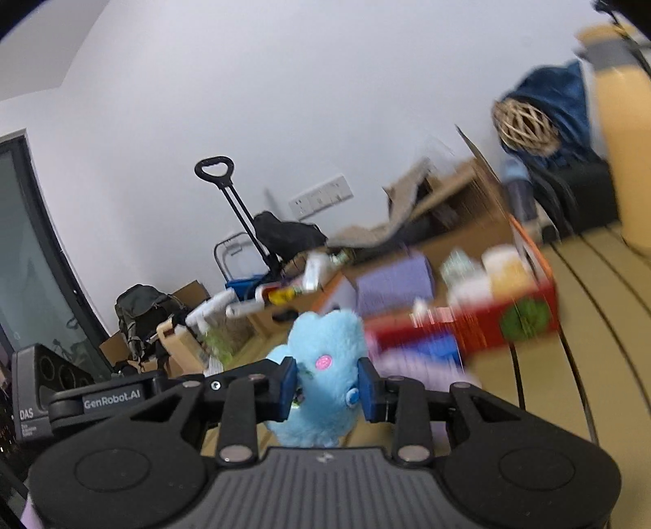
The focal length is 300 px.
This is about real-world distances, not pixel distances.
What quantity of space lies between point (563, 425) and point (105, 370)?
7.002ft

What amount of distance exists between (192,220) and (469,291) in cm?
137.3

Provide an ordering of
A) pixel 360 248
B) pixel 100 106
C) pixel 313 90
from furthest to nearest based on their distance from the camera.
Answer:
pixel 100 106, pixel 313 90, pixel 360 248

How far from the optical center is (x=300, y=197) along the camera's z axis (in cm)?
112.6

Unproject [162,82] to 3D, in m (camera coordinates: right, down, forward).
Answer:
(-0.799, -1.030, 1.044)

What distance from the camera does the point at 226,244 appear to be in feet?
4.436

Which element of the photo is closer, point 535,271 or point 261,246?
point 535,271

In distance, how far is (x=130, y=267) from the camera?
5.642ft

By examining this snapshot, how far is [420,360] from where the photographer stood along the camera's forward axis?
250 mm

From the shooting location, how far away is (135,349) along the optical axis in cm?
124.5

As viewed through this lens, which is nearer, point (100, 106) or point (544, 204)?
point (544, 204)

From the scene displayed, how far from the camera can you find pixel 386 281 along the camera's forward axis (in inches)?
19.06

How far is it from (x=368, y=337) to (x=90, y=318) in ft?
6.204

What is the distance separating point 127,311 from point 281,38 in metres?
1.521

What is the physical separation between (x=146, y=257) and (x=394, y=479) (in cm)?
193.9

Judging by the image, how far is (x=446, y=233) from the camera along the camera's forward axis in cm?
63.0

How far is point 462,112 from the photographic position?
0.774 meters

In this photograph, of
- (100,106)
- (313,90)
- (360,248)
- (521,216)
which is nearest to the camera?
(521,216)

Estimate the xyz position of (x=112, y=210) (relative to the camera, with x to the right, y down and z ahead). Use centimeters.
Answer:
(-138.8, -54.4, 154.7)

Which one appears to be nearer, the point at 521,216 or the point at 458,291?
the point at 458,291

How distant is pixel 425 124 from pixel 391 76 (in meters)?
0.203

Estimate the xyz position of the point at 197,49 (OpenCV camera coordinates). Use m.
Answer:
(-0.573, -1.087, 0.917)

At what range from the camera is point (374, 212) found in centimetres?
105.6
